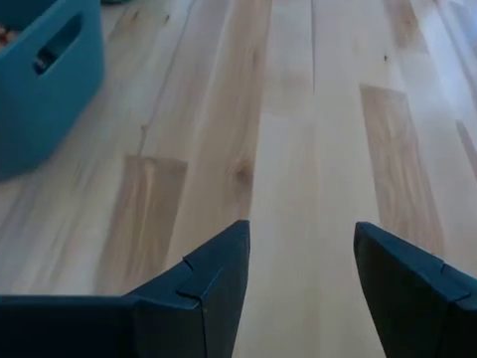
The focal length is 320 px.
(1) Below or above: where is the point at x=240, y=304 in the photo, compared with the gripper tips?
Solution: below
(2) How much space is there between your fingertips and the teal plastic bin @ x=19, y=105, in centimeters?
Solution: 14.9
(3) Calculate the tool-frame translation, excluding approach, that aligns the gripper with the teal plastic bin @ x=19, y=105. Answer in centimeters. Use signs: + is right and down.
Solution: -13.2, -3.8
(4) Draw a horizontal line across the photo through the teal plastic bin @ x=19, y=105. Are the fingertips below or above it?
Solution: below
